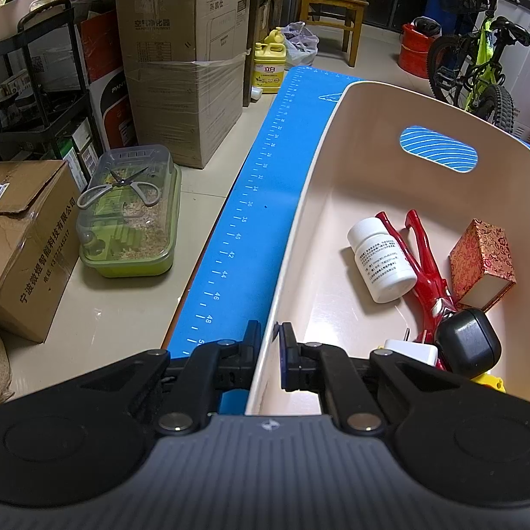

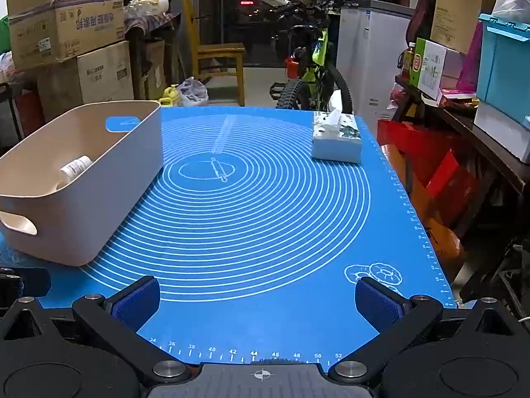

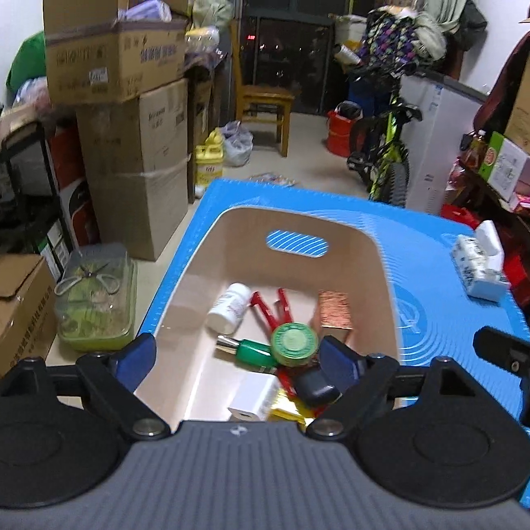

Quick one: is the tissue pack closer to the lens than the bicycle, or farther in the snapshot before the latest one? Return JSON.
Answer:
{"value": "closer"}
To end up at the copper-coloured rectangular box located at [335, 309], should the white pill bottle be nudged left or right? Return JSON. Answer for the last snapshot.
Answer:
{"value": "right"}
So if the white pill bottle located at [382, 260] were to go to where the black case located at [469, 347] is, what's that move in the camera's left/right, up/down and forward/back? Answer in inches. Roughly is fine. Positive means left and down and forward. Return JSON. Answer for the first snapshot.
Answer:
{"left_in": -2, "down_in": 2, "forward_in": -2}
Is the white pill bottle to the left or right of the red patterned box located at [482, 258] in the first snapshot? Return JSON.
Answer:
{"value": "left"}
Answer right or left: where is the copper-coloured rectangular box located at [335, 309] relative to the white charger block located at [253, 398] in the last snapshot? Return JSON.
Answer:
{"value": "right"}
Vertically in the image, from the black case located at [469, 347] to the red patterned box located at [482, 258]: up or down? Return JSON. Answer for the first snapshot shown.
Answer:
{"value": "up"}
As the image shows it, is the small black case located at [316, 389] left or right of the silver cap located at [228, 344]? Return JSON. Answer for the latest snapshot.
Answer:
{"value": "right"}
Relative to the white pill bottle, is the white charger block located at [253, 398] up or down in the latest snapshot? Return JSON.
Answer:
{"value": "down"}
